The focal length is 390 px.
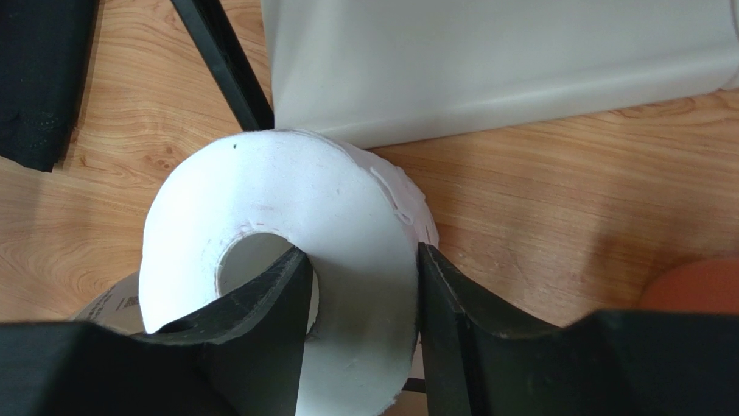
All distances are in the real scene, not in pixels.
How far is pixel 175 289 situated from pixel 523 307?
0.181 metres

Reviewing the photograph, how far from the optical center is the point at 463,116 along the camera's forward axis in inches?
8.07

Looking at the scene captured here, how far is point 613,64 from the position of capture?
188mm

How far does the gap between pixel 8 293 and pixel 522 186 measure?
402mm

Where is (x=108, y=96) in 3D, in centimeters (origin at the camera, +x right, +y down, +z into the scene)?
(-19.4, -8.3, 28.6)

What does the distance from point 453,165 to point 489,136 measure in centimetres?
2.6

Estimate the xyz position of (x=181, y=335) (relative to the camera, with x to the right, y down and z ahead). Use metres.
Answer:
(-0.033, 0.022, 0.067)

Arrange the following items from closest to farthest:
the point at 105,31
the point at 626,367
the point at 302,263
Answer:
the point at 626,367 < the point at 302,263 < the point at 105,31

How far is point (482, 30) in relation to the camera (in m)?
0.201

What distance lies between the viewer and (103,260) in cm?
29.1

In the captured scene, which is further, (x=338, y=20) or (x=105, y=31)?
(x=105, y=31)

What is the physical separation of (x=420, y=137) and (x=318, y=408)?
0.149 metres

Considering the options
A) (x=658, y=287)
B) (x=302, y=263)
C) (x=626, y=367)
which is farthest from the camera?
(x=658, y=287)

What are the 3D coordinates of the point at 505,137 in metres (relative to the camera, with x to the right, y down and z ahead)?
(0.077, -0.040, 0.224)

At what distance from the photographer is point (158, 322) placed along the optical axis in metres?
0.142

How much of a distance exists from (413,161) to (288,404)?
16.0 cm

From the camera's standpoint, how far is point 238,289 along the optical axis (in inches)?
3.89

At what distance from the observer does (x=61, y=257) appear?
300 mm

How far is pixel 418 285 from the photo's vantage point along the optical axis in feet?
0.437

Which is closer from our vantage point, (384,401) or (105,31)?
(384,401)

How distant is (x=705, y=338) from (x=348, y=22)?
22.0 cm

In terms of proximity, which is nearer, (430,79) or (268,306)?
(268,306)

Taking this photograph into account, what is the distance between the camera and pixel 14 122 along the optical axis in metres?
0.284
